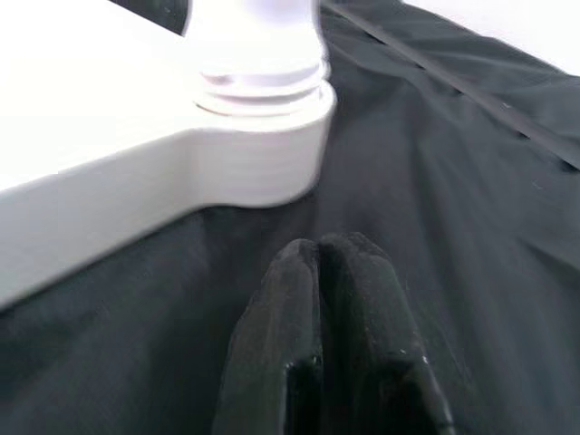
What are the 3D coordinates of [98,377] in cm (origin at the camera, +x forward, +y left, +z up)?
(8.2, 4.3, -3.7)

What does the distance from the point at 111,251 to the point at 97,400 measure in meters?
0.04

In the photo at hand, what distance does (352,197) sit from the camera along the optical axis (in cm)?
13.4

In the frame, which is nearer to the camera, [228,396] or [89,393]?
[228,396]

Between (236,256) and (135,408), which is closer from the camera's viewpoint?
(135,408)

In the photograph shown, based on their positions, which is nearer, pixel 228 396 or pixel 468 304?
pixel 228 396

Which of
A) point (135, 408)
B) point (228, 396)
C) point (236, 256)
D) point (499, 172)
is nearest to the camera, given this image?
point (228, 396)

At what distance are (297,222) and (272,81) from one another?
0.04 m

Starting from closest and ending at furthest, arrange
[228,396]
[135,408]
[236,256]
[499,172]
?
[228,396], [135,408], [236,256], [499,172]

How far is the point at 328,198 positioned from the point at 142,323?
0.07 m

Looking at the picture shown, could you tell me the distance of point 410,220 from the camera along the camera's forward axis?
131 millimetres

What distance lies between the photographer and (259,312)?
0.206 ft

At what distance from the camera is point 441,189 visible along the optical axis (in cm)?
14.4

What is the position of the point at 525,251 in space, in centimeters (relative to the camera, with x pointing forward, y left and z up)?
(13.0, -8.2, -1.3)

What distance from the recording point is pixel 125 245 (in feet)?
0.35

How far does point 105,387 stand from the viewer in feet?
0.26

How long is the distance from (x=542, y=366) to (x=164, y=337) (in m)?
0.10

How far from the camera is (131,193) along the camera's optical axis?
0.318ft

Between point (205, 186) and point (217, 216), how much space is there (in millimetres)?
11

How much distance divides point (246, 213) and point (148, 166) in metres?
0.04

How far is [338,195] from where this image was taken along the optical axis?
0.13m

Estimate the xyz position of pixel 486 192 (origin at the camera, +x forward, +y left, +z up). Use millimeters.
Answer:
(151, -80, 9)

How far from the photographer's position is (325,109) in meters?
0.12
